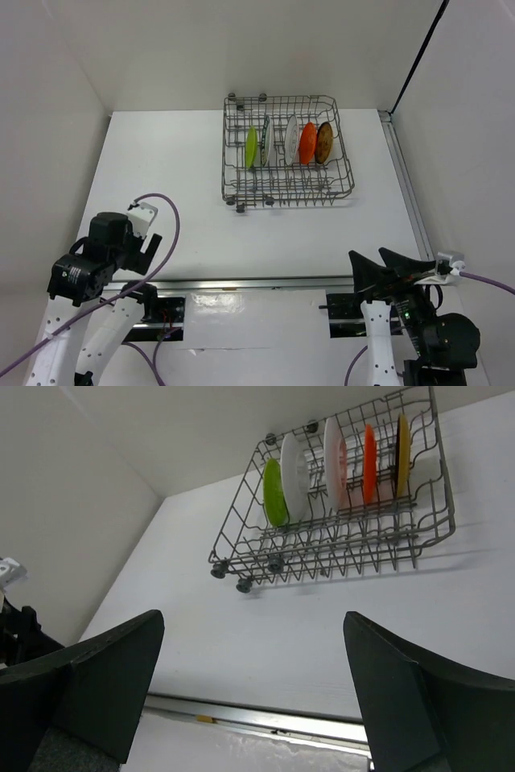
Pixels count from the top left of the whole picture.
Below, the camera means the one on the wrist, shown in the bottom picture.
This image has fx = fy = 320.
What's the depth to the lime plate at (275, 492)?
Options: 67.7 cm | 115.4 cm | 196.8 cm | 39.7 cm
67.7 cm
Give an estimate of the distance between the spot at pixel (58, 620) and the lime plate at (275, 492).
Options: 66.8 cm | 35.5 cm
66.8 cm
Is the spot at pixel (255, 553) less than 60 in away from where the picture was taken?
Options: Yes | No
Yes
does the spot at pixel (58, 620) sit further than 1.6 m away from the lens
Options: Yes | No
No
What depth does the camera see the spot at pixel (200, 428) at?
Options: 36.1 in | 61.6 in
36.1 in
